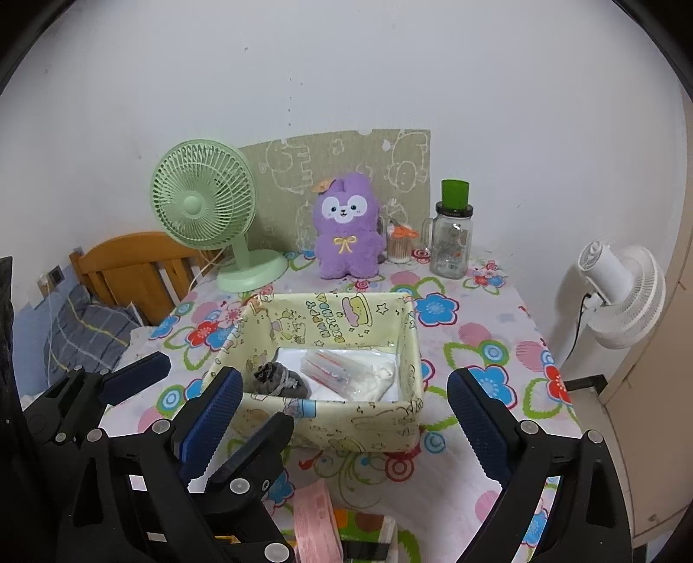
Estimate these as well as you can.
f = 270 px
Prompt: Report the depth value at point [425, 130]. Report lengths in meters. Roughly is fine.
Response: Roughly 0.47 m from the viewpoint.

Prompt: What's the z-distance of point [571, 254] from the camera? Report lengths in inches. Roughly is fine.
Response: It's roughly 22 in from the lens.

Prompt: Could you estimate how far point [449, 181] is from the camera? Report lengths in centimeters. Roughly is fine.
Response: I'd say 42 cm.

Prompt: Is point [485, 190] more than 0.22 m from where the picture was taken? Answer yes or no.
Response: yes

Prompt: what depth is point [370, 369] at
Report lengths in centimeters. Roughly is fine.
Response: Its depth is about 28 cm.

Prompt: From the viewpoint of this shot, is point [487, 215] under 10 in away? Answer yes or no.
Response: no

